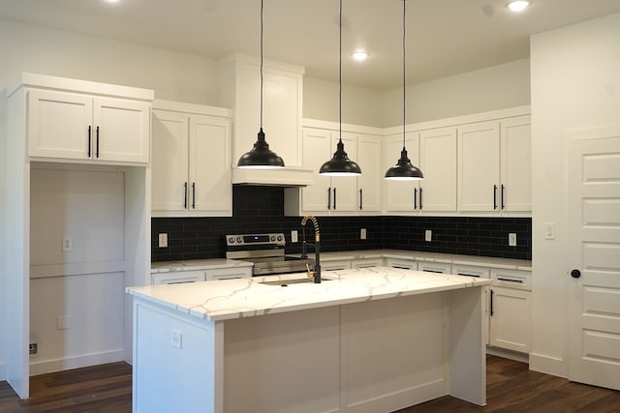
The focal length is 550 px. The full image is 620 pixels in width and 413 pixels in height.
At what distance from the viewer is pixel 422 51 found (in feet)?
17.2

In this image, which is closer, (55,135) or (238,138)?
(55,135)

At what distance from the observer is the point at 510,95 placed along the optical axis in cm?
561

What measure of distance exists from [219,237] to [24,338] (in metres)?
2.05

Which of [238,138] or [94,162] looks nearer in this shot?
[94,162]

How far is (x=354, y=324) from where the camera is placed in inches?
140

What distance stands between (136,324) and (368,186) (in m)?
3.60

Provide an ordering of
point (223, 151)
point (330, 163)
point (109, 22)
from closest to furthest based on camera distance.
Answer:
point (330, 163), point (109, 22), point (223, 151)

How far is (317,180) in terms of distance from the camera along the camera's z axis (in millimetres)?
5922

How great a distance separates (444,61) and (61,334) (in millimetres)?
4412

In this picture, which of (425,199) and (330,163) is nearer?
(330,163)

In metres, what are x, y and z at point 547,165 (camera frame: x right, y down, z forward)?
(2.02, -0.35, 4.65)

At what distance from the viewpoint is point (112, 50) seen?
4926mm

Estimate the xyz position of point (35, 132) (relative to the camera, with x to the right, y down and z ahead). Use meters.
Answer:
(-2.01, -0.55, 4.02)

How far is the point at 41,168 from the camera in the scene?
4508 mm

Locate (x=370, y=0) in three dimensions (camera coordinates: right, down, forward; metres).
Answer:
(0.44, -1.51, 4.01)

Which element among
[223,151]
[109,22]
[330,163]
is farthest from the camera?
[223,151]

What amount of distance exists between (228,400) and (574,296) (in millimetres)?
2991

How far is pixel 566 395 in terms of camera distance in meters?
4.14

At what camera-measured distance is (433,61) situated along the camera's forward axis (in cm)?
557

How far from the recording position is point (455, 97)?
614cm

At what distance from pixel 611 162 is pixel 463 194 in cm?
158

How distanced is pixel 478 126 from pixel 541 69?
0.90m
